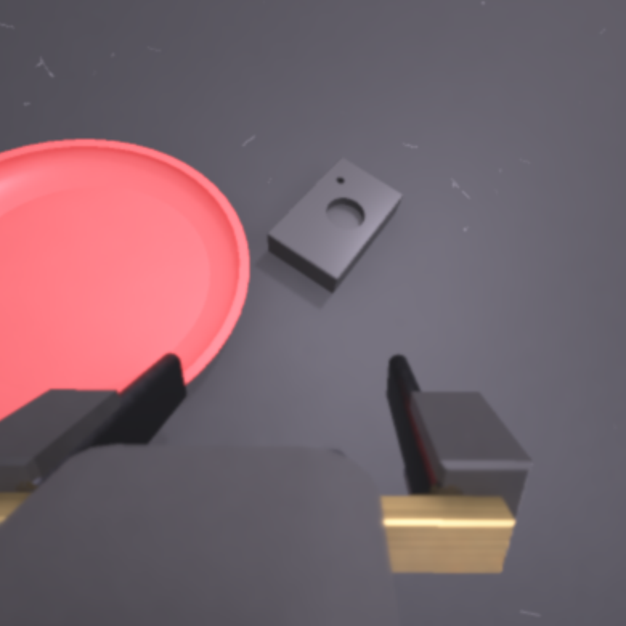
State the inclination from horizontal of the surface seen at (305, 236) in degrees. 0 degrees.
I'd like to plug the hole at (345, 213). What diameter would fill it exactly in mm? 20 millimetres.
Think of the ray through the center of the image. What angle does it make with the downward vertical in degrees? 25 degrees.
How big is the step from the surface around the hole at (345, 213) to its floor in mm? 5 millimetres.
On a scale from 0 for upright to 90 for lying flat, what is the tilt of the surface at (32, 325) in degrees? 90 degrees.
